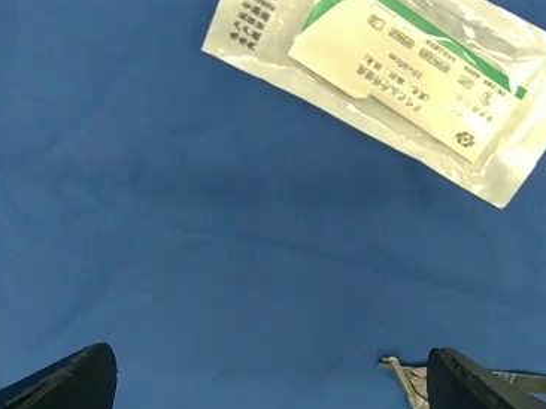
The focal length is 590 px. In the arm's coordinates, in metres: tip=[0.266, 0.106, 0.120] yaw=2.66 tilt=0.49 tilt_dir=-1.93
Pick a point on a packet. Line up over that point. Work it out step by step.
Packet: pixel (330, 12)
Where the gripper would land: (300, 239)
Error right in the picture ~ 0.010 m
Error up in the picture ~ 0.084 m
Picture right, in the arm's axes = (cos(yaw), sin(yaw)) = (cos(2.66), sin(2.66)) = (-0.886, 0.463)
Picture up, in the arm's axes = (-sin(yaw), cos(yaw)) = (-0.463, -0.886)
Move = error right * picture right + error up * picture up = 0.010 * (-0.886, 0.463) + 0.084 * (-0.463, -0.886) = (-0.048, -0.070) m
New position = tip + move = (0.266, 0.106) + (-0.048, -0.070) = (0.218, 0.036) m
Length of the move = sqrt((-0.048)**2 + (-0.070)**2) = 0.085 m
Already lined up (within 0.02 m)? 0.085 >= 0.02, so no
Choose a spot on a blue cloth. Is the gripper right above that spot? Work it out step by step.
Blue cloth: pixel (91, 181)
Where the gripper would land: (300, 239)
Error right in the picture ~ -0.085 m
Error up in the picture ~ 0.024 m
Picture right, in the arm's axes = (cos(yaw), sin(yaw)) = (cos(2.66), sin(2.66)) = (-0.886, 0.463)
Picture up, in the arm's axes = (-sin(yaw), cos(yaw)) = (-0.463, -0.886)
Move = error right * picture right + error up * picture up = -0.085 * (-0.886, 0.463) + 0.024 * (-0.463, -0.886) = (0.064, -0.061) m
New position = tip + move = (0.266, 0.106) + (0.064, -0.061) = (0.330, 0.045) m
Length of the move = sqrt(0.064**2 + (-0.061)**2) = 0.088 m
Lined up (within 0.02 m)? 0.088 >= 0.02, so no
